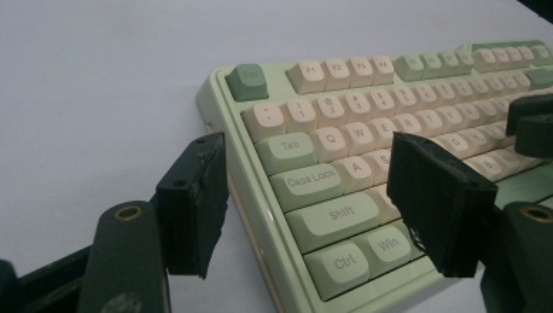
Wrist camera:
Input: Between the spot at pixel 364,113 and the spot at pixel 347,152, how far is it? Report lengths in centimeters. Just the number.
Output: 2.9
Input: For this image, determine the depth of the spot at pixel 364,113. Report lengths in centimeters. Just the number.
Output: 17.2
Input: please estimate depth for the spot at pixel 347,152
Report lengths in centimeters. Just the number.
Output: 15.9
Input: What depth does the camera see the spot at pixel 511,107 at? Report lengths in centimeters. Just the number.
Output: 18.2
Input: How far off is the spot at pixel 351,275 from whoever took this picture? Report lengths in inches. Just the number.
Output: 4.6
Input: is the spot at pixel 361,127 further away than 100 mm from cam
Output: Yes
